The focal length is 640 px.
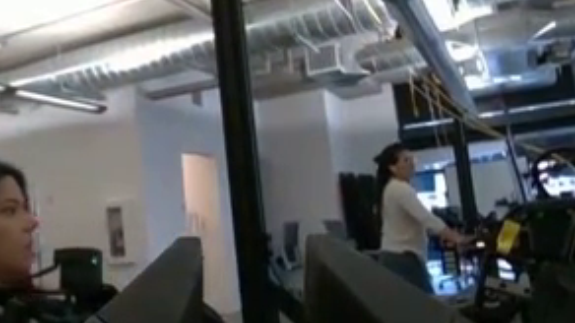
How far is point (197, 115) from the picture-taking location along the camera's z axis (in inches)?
233.47

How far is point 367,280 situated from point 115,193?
5.420m

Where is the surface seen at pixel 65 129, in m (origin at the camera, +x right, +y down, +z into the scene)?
(-1.942, -0.281, 5.368)

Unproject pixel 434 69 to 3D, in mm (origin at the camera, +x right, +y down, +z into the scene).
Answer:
(1078, -689, 4977)

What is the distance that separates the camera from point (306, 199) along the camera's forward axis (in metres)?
5.575

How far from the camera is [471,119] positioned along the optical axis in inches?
212.18

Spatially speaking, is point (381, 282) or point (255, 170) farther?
point (255, 170)

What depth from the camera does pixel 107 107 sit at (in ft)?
17.752

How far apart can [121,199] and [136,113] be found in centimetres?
76.0

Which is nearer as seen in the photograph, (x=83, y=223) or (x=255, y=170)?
(x=255, y=170)

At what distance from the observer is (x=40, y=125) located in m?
5.365

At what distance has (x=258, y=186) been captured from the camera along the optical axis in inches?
33.34

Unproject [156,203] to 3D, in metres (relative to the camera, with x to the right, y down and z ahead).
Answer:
(-1.132, 0.364, 5.370)

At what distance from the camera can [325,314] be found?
0.312 ft

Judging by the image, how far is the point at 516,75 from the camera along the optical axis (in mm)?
5522

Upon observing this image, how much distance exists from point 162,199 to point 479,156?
2629 mm

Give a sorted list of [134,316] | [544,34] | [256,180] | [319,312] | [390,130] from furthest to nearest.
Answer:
[390,130]
[544,34]
[256,180]
[319,312]
[134,316]

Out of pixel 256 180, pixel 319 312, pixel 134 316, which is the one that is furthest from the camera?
pixel 256 180

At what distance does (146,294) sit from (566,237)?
61.3cm

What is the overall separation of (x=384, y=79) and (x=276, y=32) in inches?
54.53

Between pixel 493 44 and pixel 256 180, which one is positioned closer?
pixel 256 180

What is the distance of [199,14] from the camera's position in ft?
14.276

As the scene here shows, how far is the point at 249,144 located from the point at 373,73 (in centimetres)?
477.5
